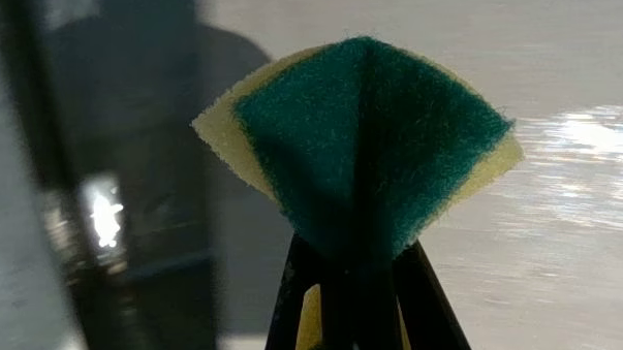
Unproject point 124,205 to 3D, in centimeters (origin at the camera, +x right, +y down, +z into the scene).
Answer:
(-8.5, 1.4, 30.1)

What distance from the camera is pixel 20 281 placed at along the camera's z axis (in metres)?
0.286

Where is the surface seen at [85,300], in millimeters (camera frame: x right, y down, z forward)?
(-102, 57, 294)

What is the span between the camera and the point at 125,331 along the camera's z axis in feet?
0.983

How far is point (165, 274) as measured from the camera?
0.307 m

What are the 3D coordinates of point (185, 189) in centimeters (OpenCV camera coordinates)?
(-5.8, 0.7, 30.9)

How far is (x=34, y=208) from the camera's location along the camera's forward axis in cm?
28.8

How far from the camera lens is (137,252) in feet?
0.994

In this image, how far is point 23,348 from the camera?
286 millimetres

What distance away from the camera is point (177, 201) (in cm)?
30.8

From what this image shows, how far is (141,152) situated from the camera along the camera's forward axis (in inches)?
11.90

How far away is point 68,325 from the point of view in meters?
0.292
